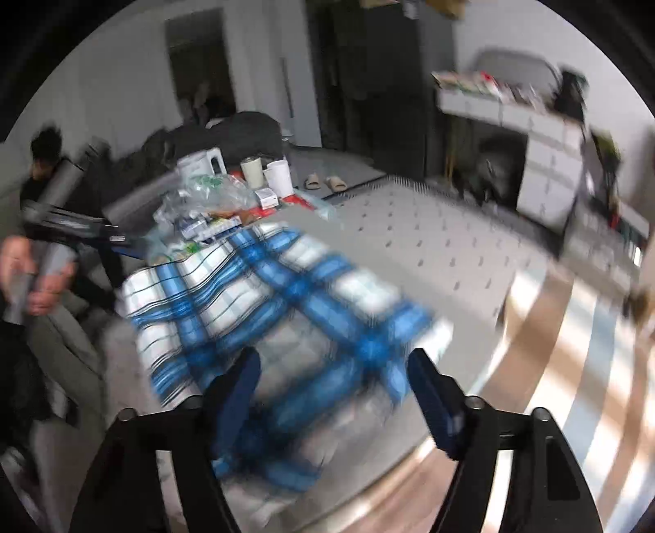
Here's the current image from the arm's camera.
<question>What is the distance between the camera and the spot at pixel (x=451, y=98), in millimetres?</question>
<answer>1021 millimetres.</answer>
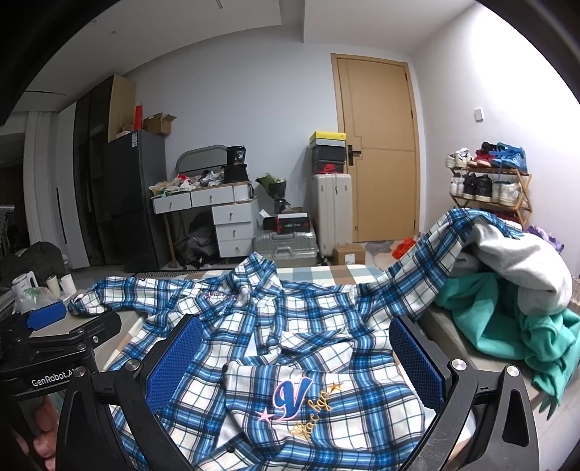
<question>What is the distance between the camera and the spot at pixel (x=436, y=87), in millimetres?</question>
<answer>1370 millimetres.</answer>
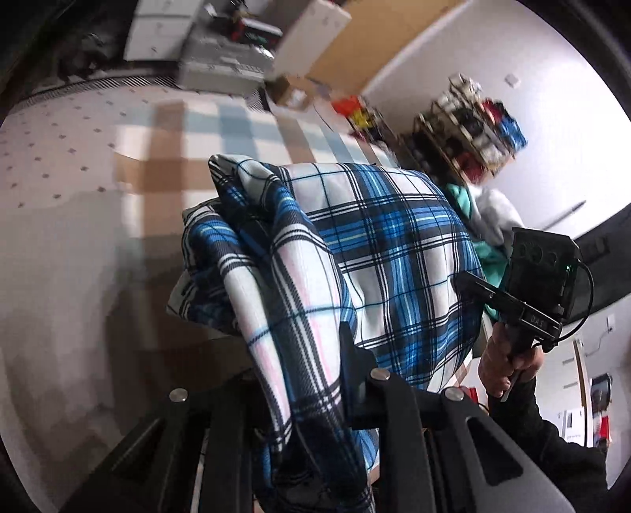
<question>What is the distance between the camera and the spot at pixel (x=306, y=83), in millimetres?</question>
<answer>1170 millimetres.</answer>
